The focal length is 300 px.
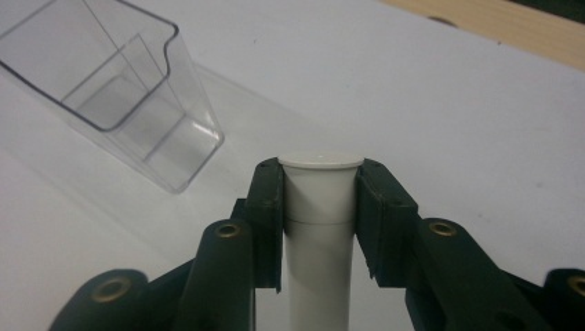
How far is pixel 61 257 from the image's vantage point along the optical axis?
19.7 cm

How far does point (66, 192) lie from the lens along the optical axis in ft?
0.715

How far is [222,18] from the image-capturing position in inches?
11.54

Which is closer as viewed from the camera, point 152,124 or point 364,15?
point 152,124

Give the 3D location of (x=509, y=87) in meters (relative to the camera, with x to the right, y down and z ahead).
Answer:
(0.179, -0.064, 0.245)

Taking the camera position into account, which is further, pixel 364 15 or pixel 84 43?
pixel 364 15

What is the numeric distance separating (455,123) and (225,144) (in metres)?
0.179

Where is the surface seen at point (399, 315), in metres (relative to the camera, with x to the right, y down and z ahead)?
(0.064, 0.090, 0.178)

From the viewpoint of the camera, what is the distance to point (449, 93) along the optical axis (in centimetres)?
24.5

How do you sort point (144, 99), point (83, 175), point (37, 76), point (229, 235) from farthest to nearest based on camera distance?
point (83, 175) → point (37, 76) → point (144, 99) → point (229, 235)

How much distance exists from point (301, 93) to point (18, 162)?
229 mm

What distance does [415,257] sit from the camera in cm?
6.8

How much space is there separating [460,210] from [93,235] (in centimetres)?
25.2

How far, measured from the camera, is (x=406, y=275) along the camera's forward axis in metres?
0.074

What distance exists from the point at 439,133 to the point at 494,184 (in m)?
0.052

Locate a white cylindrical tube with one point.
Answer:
(320, 228)

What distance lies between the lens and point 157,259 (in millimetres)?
195

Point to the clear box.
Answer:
(131, 97)

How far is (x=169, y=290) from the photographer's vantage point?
2.51 inches
